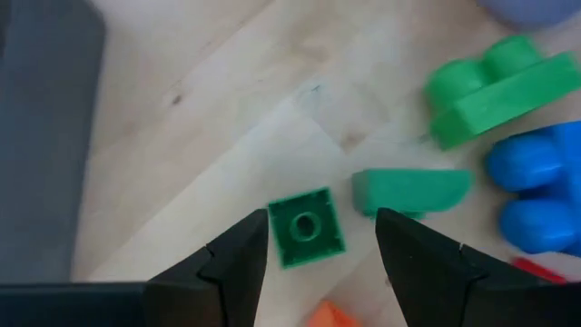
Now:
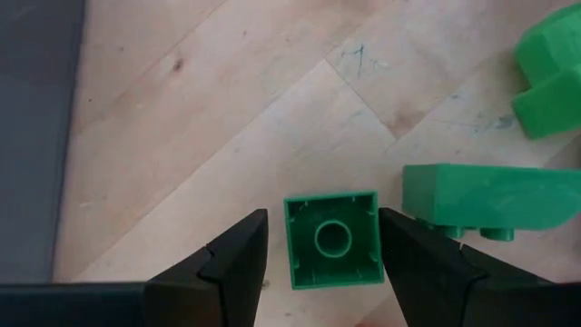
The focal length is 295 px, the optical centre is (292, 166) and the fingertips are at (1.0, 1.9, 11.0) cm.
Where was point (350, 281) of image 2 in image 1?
[320, 259]
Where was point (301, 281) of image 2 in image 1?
[287, 262]
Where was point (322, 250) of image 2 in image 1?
[296, 237]
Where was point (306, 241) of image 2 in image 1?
[284, 231]
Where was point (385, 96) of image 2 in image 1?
[336, 123]
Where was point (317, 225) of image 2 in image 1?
[292, 218]
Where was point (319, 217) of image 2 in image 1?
[294, 211]
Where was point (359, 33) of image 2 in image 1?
[315, 75]
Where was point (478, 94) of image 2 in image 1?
[404, 118]
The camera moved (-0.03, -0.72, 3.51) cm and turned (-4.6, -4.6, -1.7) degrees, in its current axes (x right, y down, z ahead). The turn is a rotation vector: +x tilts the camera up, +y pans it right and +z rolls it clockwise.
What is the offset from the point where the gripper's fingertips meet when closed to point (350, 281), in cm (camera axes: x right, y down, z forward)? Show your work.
Same point in image 1: (320, 259)
Lens distortion: small
With the camera's turn undone = (320, 259) rotated by (4.6, 4.6, 1.7) degrees = (341, 235)
Disparity in y = 235 − 281 = -46 px
Pixels from centre = 235 − 166 = 69 px
Depth = (focal length × move down − pixels from centre × move ahead) ÷ disparity = (295 × (-0.72) − 69 × 3.51) ÷ (-46) = (-212.4 − 242.19) ÷ (-46) = -454.59 ÷ (-46) = 9.9 cm
Right of the camera = (x − centre x) × depth ÷ focal length = (350 − 292) × 9.9 ÷ 295 = 1.9 cm
Down from the camera = (y − centre y) × depth ÷ focal length = (281 − 166) × 9.9 ÷ 295 = 3.9 cm
From the fingertips = (right, down, depth) − fingertips = (1.9, 3.9, 9.9) − (1.0, 1.9, 11.0) = (0.9, 2.0, -1.1) cm
Would the fingertips close on that exact spot? maybe
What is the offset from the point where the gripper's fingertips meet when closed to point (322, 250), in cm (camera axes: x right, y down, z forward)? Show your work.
Same point in image 1: (296, 237)
Lens distortion: small
With the camera's turn undone = (296, 237) rotated by (4.6, 4.6, 1.7) degrees = (318, 213)
Disparity in y = 213 − 250 = -37 px
Pixels from centre = 213 − 166 = 47 px
Depth = (focal length × move down − pixels from centre × move ahead) ÷ disparity = (295 × (-0.72) − 47 × 3.51) ÷ (-37) = (-212.4 − 164.97) ÷ (-37) = -377.37 ÷ (-37) = 10.2 cm
Right of the camera = (x − centre x) × depth ÷ focal length = (322 − 292) × 10.2 ÷ 295 = 1.0 cm
Down from the camera = (y − centre y) × depth ÷ focal length = (250 − 166) × 10.2 ÷ 295 = 2.9 cm
From the fingertips = (right, down, depth) − fingertips = (1.0, 2.9, 10.2) − (1.0, 1.9, 11.0) = (0.0, 1.0, -0.8) cm
Would the fingertips close on that exact spot? yes
